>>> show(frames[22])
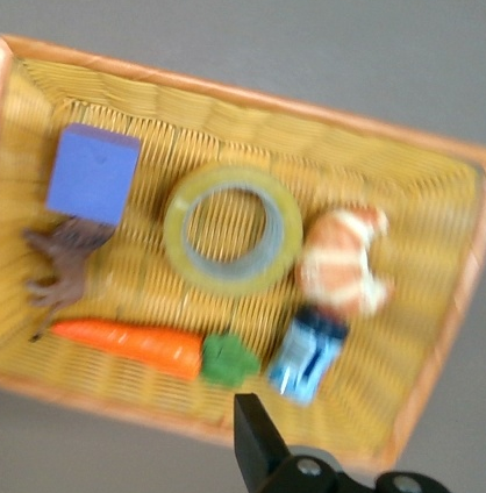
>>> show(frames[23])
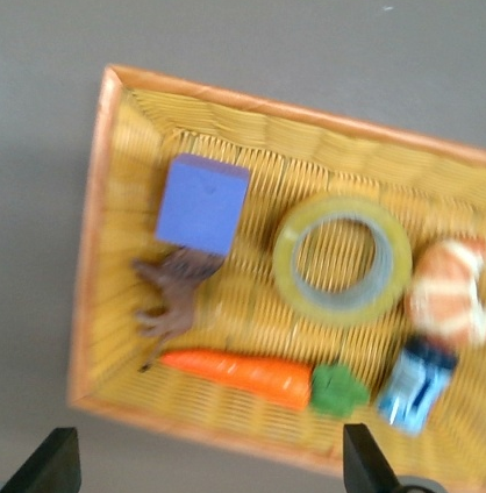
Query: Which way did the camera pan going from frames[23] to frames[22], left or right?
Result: Right.
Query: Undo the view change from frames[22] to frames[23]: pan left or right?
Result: Right.
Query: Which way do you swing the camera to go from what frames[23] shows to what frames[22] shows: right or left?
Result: Right.
